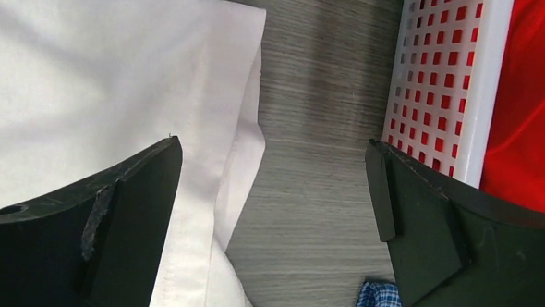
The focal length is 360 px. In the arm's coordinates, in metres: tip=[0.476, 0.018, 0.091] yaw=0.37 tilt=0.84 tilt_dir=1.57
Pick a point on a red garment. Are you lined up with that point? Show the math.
Red garment: pixel (539, 71)
Where the gripper would land if lowered straight down: (234, 126)
Offset right in the picture: about 0.109 m
Offset up in the picture: about 0.033 m
Picture right, in the arm's axes = (cos(yaw), sin(yaw)) = (cos(0.37), sin(0.37)) = (0.932, 0.362)
Picture up, in the arm's axes = (-sin(yaw), cos(yaw)) = (-0.362, 0.932)
Move = offset right * picture right + offset up * picture up = 0.109 * (0.932, 0.362) + 0.033 * (-0.362, 0.932) = (0.090, 0.070) m
Target = tip + move = (0.476, 0.018) + (0.090, 0.070) = (0.566, 0.088) m
Distance to move = sqrt(0.090^2 + 0.070^2) = 0.114 m
Lined up (within 0.02 m)? 0.114 >= 0.02, so no
